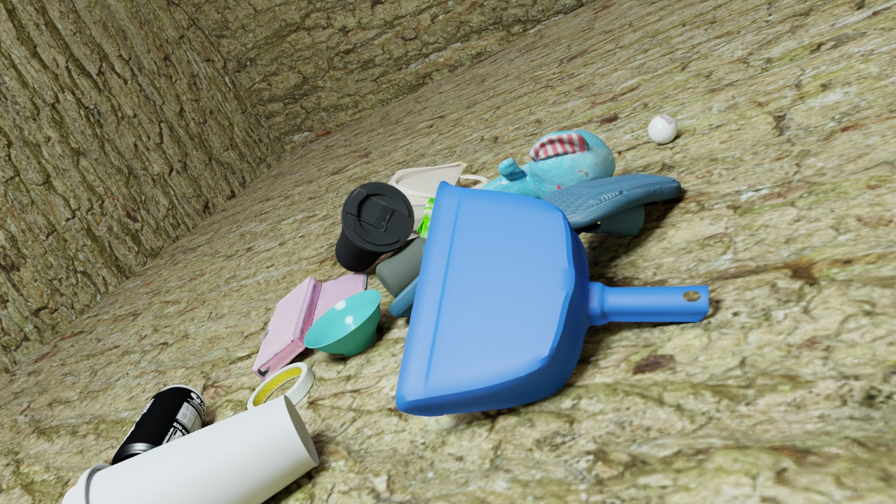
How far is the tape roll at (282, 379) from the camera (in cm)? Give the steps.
Edge pixels: (249, 409), (307, 365)
Physical size across the view ~ 9.8 cm
Apparent size = sqrt((307 - 249)**2 + (409 - 365)**2) = 73 px
Focal length ~ 640 px
Distance = focal length * physical size / apparent size = 640 * 9.8 / 73 = 85.9 cm
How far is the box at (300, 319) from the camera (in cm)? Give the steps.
Edge pixels: (257, 376), (361, 273)
Physical size across the view ~ 23.4 cm
Apparent size = sqrt((361 - 257)**2 + (376 - 273)**2) = 146 px
Distance = focal length * physical size / apparent size = 640 * 23.4 / 146 = 102.6 cm
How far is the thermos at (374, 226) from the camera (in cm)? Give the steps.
Edge pixels: (367, 182), (367, 269)
Physical size across the view ~ 13.7 cm
Apparent size = 269 - 182 = 87 px
Distance = focal length * physical size / apparent size = 640 * 13.7 / 87 = 100.8 cm
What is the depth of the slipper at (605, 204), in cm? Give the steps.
Edge pixels: (544, 198), (676, 197)
Physical size across the view ~ 15.2 cm
Apparent size = sqrt((676 - 544)**2 + (198 - 197)**2) = 132 px
Distance = focal length * physical size / apparent size = 640 * 15.2 / 132 = 73.7 cm
